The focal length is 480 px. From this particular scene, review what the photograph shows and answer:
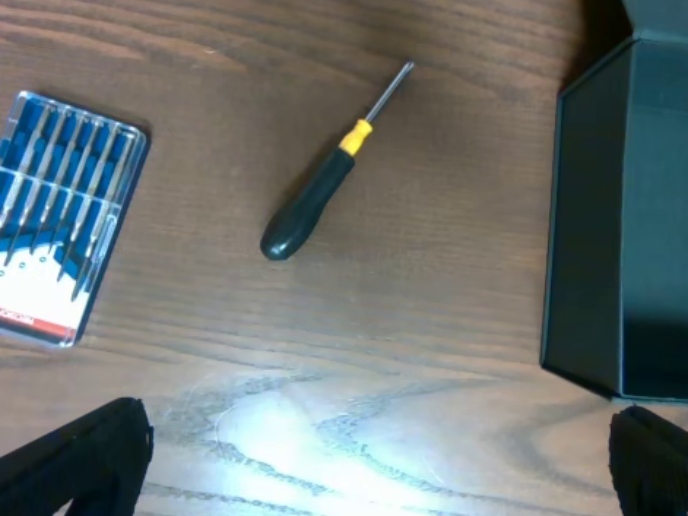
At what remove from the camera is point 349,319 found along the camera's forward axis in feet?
0.960

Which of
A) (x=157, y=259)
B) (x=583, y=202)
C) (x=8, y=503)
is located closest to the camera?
(x=8, y=503)

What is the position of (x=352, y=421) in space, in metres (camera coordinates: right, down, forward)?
(0.006, 0.100, 0.290)

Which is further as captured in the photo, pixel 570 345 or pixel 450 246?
pixel 450 246

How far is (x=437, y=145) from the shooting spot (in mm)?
299

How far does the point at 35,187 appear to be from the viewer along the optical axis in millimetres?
283

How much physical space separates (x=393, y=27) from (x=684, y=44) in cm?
16.4

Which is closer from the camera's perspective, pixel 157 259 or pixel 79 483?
pixel 79 483

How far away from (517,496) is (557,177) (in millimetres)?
206

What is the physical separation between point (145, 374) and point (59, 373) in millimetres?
48

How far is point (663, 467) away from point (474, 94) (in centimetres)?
26.9

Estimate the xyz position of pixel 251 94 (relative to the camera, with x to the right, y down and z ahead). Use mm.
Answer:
(-56, -100, 296)

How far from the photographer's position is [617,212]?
22.7 cm

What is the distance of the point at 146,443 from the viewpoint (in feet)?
0.329

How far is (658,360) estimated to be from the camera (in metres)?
0.296

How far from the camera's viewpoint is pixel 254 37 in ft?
0.977

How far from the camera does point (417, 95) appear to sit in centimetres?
30.0

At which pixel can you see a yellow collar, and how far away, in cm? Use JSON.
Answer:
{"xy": [355, 138], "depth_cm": 28.4}
